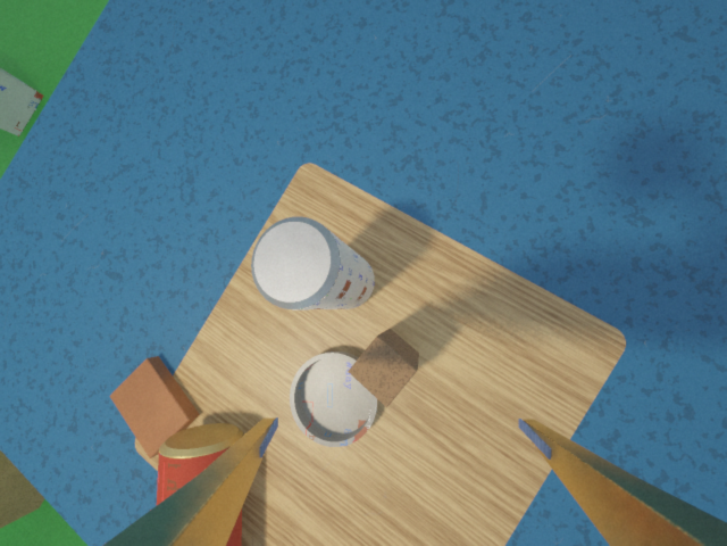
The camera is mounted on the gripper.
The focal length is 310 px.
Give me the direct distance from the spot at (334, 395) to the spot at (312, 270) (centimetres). ~16.5cm
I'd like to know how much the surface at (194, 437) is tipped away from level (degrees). ~90 degrees
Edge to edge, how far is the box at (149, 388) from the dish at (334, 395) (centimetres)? ~10.7cm
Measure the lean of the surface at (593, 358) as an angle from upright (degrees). ~90 degrees
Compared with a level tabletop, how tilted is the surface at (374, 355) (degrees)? ~0 degrees
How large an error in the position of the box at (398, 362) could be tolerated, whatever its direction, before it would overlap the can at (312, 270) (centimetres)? ~3.3cm
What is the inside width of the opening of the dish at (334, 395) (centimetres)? ~7.1cm
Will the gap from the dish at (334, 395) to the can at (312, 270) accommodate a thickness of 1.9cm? yes
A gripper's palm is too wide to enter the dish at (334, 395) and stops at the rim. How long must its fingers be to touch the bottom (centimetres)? ~1.5cm
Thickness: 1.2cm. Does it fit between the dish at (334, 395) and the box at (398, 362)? no
